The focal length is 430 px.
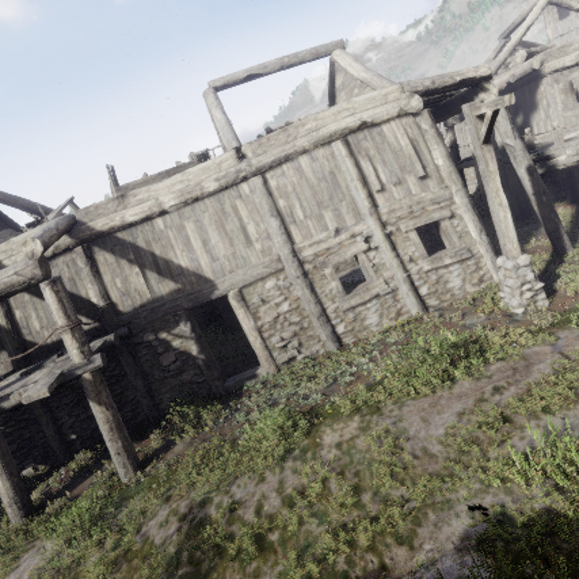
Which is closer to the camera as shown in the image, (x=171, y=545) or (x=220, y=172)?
(x=171, y=545)

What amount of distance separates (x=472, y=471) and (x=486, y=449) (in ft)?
1.55

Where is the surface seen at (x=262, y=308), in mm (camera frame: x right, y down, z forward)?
(-714, 452, 11435)

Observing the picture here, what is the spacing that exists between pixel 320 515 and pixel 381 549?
112 centimetres

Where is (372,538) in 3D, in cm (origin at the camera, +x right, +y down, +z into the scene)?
(103, 308, 569)

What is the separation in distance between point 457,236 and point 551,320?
11.3ft

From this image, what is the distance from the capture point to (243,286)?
11348mm

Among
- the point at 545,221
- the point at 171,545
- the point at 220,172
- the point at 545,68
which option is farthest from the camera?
the point at 545,68

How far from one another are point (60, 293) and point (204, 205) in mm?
3988

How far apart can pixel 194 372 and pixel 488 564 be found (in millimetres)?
8113

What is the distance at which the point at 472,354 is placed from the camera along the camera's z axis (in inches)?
348

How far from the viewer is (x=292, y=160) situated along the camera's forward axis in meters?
11.1

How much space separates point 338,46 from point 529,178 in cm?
803

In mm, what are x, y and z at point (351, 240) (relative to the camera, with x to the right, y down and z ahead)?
(1655, -1339, 11479)

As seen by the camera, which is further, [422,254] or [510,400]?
[422,254]

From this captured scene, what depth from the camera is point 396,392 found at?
849 centimetres

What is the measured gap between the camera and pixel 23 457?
11401 millimetres

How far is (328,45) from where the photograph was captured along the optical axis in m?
14.7

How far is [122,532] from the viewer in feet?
25.3

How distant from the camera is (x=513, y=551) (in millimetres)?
4963

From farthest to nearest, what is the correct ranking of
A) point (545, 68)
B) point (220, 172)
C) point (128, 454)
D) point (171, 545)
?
point (545, 68) > point (220, 172) > point (128, 454) > point (171, 545)

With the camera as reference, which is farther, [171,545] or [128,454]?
[128,454]

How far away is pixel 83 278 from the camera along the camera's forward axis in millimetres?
10916
